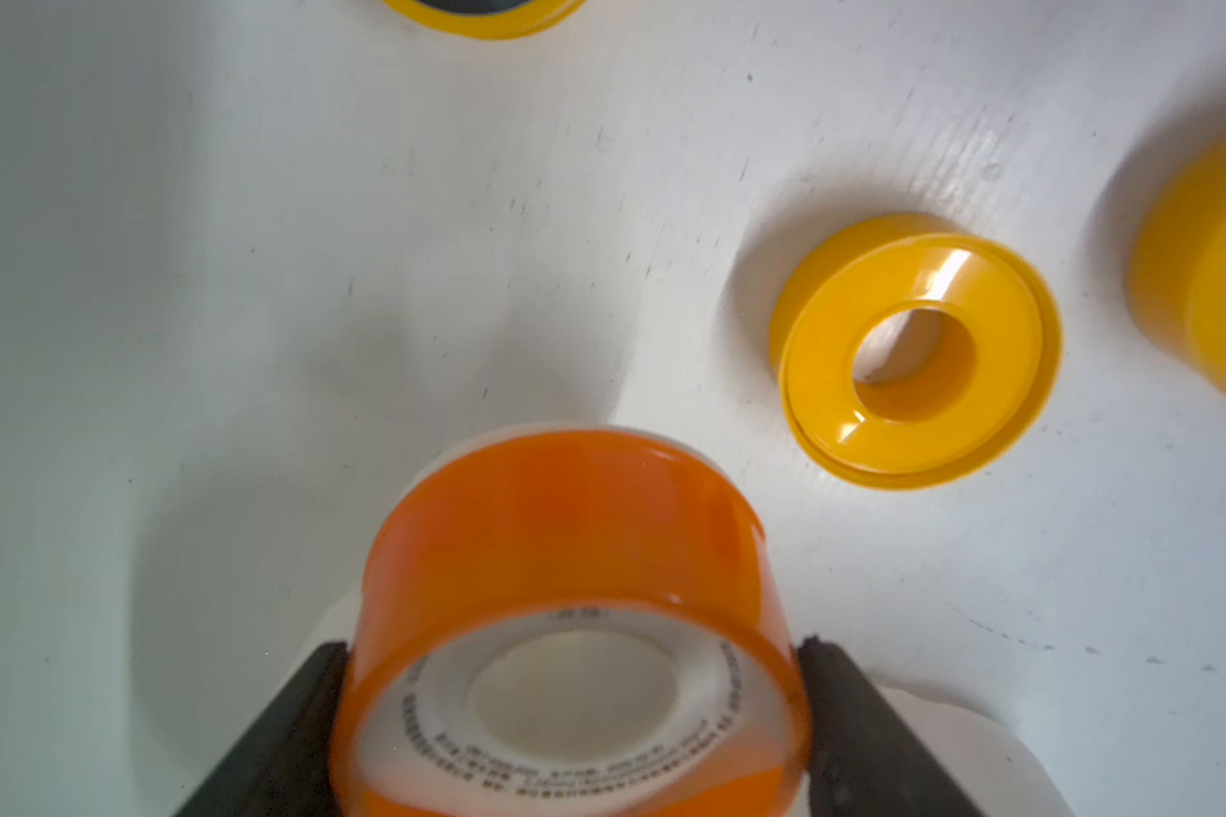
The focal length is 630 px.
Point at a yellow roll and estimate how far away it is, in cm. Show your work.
Pixel: (907, 432)
Edges: (855, 481), (963, 233)
Apparent size = √((963 - 855)² + (481 - 233)²) = 270 px
True size ≈ 5.5 cm
Depth = focal length × true size / apparent size = 630 × 5.5 / 270 = 12.8 cm
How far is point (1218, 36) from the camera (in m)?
0.12
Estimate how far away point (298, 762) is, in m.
0.07
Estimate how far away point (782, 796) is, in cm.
8.7
